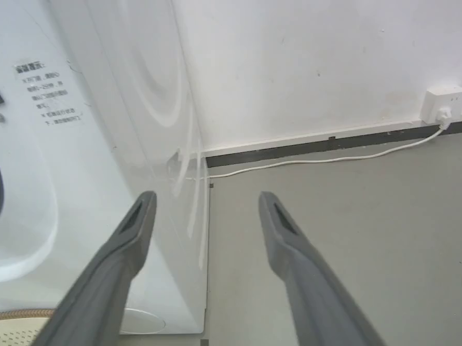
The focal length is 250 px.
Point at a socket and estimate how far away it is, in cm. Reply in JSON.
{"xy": [443, 96], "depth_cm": 66.0}
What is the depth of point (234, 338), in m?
0.47
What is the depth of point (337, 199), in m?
0.66
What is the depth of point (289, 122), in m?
0.75
